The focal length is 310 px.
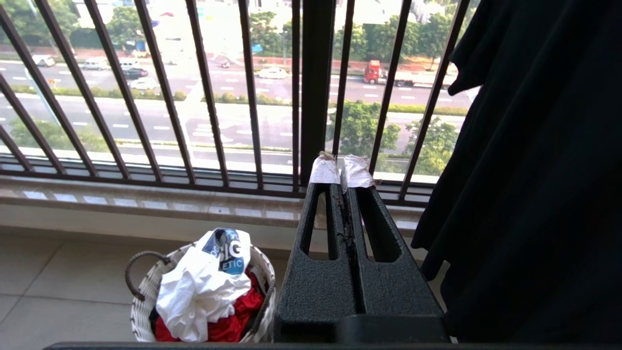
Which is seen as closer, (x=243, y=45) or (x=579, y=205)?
(x=579, y=205)

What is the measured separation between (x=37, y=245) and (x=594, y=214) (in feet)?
5.615

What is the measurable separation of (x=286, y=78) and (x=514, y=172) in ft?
2.136

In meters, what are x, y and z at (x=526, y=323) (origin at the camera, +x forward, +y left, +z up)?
(0.382, -0.263, -0.179)

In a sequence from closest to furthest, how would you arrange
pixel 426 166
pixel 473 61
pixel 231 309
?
pixel 473 61 → pixel 231 309 → pixel 426 166

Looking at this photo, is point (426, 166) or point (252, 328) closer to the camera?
point (252, 328)

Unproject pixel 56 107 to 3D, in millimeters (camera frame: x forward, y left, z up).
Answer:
(972, 802, 223)

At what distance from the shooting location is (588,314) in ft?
0.985

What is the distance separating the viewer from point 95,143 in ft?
3.651

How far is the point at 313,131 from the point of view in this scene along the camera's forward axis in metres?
0.991

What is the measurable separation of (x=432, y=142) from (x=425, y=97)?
17.0 centimetres

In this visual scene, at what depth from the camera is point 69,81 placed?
930 millimetres

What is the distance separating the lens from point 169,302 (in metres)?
0.720

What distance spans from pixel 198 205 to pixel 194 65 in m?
0.504

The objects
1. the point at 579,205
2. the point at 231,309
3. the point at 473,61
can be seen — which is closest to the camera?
the point at 579,205

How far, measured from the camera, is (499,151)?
1.354 feet

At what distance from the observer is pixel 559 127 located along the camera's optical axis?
1.090ft

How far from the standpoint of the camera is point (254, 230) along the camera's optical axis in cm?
118.5

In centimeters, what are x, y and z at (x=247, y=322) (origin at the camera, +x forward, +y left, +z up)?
(77.8, 16.1, -36.0)

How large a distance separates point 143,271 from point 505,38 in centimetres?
132.2

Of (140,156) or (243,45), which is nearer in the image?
(243,45)

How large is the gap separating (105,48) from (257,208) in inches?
25.90

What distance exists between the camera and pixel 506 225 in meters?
0.415
